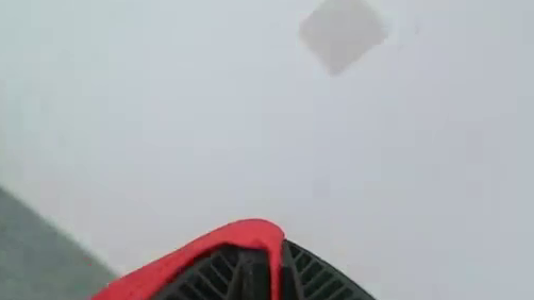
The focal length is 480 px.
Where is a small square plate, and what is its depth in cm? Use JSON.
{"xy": [344, 28], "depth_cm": 43.0}
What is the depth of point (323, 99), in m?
0.45
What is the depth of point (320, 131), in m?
0.47
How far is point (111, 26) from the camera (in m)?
0.45
